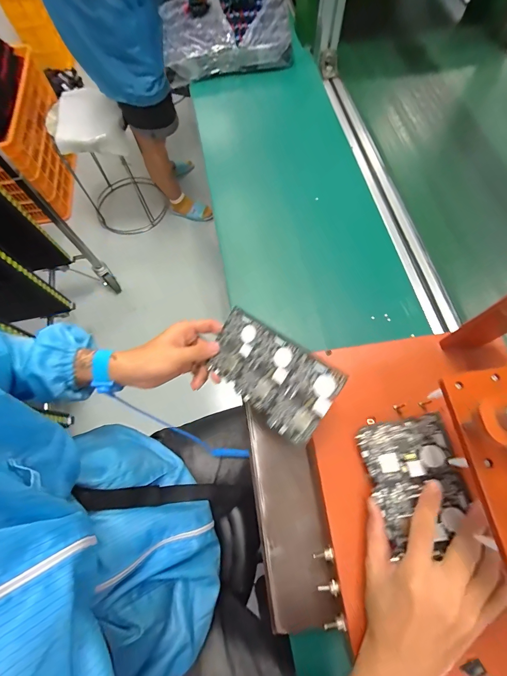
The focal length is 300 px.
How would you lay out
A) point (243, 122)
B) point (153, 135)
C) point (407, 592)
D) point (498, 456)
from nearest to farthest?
point (498, 456), point (407, 592), point (243, 122), point (153, 135)

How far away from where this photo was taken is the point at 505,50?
753 mm

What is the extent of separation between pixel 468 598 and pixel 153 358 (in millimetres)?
361

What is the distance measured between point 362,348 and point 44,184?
5.425 feet

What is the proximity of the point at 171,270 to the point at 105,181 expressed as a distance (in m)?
0.477

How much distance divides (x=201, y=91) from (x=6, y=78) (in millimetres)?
1442

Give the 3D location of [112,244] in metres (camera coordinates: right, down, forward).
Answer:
(-0.699, -0.461, 1.498)

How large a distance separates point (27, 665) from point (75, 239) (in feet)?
4.174

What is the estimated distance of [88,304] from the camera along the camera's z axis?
4.500 feet

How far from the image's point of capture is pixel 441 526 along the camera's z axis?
28.4cm

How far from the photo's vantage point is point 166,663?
1.230 feet

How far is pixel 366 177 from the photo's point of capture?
60.6 centimetres

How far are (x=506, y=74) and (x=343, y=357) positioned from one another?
892 millimetres

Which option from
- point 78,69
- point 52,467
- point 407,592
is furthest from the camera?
point 78,69

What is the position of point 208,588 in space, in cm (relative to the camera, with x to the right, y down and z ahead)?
(-6.4, 35.9, 43.4)

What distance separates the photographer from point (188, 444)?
20.29 inches

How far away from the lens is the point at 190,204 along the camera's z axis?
1.453 m

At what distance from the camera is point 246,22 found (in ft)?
2.396

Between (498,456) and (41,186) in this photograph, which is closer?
(498,456)

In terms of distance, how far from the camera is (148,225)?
1458 millimetres

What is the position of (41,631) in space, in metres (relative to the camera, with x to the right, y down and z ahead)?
(-0.136, 0.187, 0.193)

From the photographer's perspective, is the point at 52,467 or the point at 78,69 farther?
the point at 78,69

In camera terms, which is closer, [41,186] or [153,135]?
[153,135]
